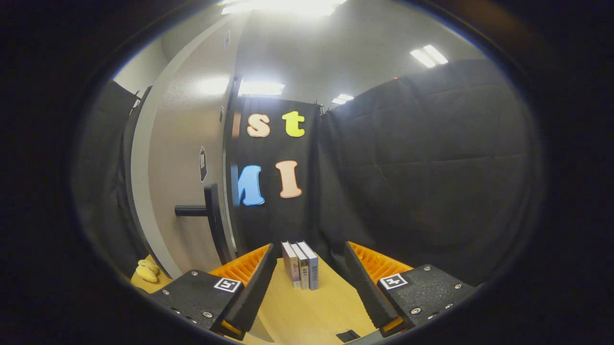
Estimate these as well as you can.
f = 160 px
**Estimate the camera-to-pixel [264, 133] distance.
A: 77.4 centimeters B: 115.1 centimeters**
B

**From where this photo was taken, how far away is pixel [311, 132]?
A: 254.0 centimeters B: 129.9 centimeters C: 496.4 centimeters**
B

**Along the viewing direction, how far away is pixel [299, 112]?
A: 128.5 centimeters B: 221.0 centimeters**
A

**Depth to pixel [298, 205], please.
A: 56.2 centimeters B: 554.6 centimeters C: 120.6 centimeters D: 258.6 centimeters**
C

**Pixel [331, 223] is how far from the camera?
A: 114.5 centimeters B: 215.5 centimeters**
A

